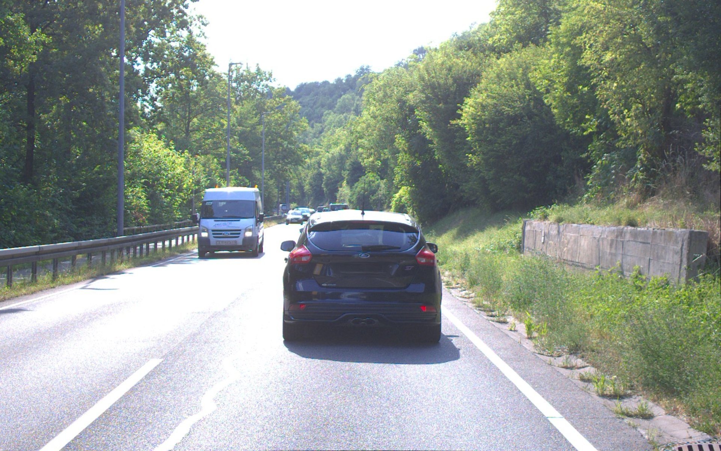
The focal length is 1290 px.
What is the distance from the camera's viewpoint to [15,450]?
792cm

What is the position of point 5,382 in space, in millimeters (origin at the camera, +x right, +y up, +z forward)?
(-3023, -1374, 11044)

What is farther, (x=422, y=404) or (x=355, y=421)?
(x=422, y=404)

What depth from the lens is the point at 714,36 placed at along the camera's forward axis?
59.7ft

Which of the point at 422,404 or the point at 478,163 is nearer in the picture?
the point at 422,404

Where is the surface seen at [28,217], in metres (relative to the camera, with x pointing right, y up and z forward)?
(-9.87, 0.11, 38.57)

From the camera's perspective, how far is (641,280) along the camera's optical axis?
1920 cm

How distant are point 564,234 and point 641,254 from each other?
7.97 m

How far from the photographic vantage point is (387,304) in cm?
1358

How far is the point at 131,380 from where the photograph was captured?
11.0 meters

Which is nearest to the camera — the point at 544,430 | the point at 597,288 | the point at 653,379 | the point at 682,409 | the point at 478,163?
the point at 544,430

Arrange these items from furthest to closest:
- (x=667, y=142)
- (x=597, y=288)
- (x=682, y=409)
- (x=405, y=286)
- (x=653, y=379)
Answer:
1. (x=667, y=142)
2. (x=597, y=288)
3. (x=405, y=286)
4. (x=653, y=379)
5. (x=682, y=409)

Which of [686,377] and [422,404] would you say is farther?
[686,377]

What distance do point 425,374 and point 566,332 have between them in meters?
2.93

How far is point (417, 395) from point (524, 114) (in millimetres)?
34553

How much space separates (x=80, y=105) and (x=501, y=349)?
105 ft

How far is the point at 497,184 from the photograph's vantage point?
167 feet

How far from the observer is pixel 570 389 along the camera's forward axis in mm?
10705

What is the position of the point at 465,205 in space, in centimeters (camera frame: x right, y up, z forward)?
(510, 76, 6147)

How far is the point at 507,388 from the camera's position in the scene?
10.8 m

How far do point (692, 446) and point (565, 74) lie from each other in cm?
2957

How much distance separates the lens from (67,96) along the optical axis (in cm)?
4226

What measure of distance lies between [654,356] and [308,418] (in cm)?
339
